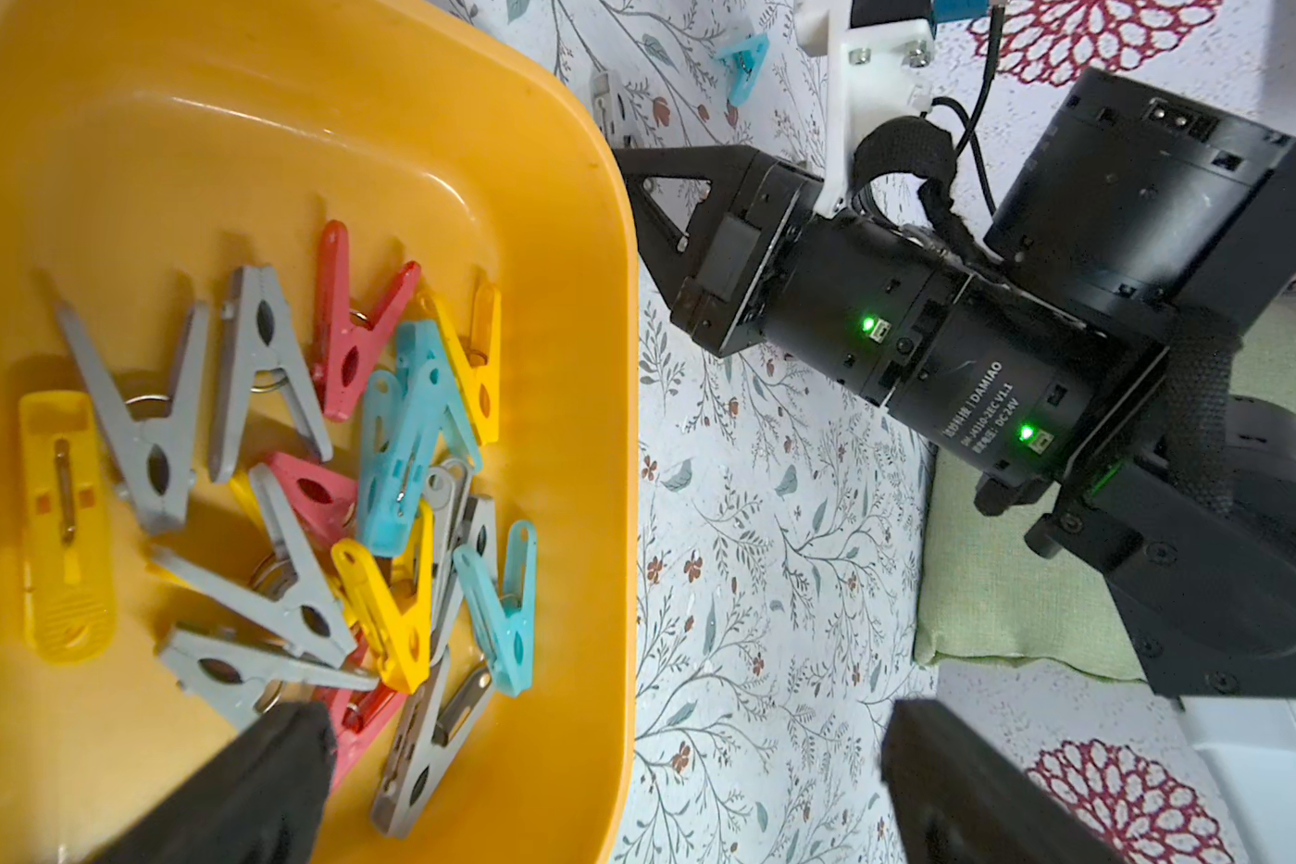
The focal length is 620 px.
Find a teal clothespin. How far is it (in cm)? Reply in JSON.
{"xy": [417, 412], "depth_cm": 19.7}
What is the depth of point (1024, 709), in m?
0.707
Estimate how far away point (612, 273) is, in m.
0.212
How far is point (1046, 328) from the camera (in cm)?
19.3
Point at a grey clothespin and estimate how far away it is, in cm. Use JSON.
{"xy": [151, 446], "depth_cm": 15.3}
